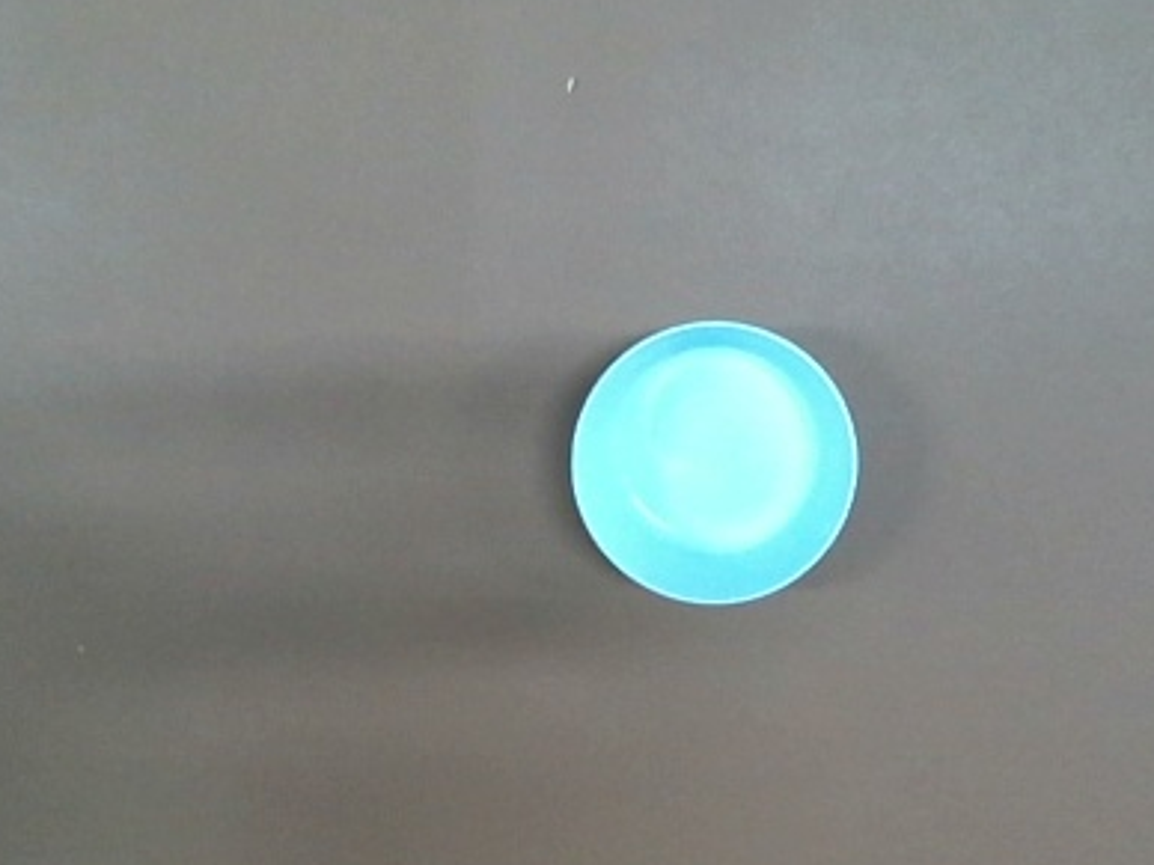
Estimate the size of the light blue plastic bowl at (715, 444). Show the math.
Physical span ≈ 12.1 cm
Edges: (614, 363), (814, 563)
Span in pixels = √((814 − 614)² + (563 − 363)²) = 283 px
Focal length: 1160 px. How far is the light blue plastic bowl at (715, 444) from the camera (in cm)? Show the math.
Distance = focal length × physical span ÷ span in pixels = 1160 × 12.1 ÷ 283 = 49.6 cm
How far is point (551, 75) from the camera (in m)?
0.484
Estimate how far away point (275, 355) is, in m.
0.523
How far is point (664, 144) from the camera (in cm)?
48.8
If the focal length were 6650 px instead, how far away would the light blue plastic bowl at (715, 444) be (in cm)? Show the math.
Distance = focal length × physical span ÷ span in pixels = 6650 × 12.1 ÷ 283 = 284.3 cm
